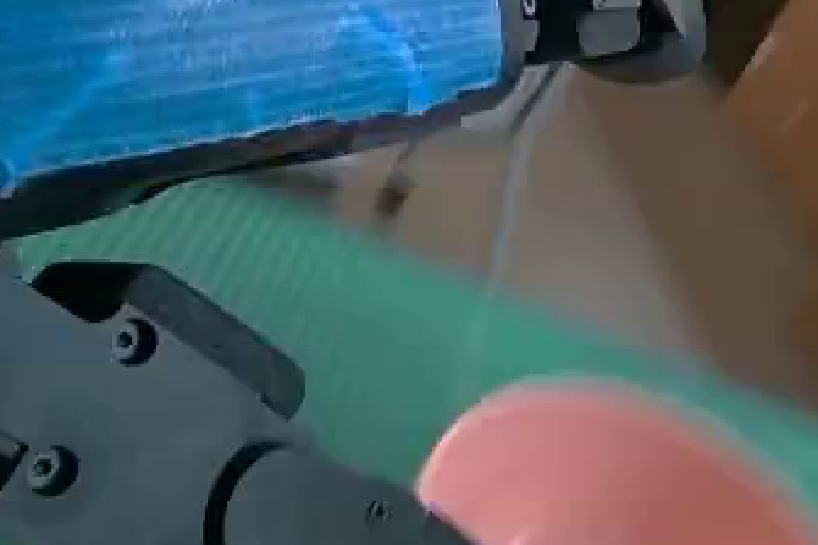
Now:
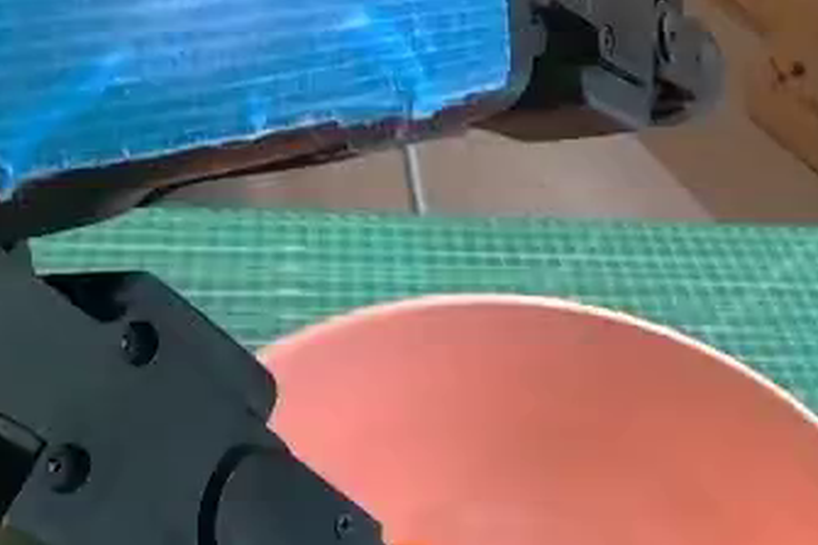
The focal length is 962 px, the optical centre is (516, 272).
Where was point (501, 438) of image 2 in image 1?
[619, 502]
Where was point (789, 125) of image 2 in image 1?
out of view
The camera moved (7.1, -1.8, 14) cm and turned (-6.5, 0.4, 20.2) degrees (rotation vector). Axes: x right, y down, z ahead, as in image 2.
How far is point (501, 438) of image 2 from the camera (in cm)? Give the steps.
Match in image 1: (619, 502)
Lens distortion: small
Corrected for the turn = (619, 502) rotated by (6.5, -0.4, -20.2) degrees = (663, 344)
Shift in x = 663 - 501 = 162 px
Pixels from centre = 663 - 516 = 147 px
Depth = (focal length * move right - pixels from centre * move ahead) / shift = (962 * 7.1 - 147 * 14) / 162 = (6830.2 - 2058) / 162 = 4772.2 / 162 = 29.5 cm
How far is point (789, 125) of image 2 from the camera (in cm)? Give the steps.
Match in image 1: out of view, so can't triangulate
Estimated depth ~ 183.6 cm
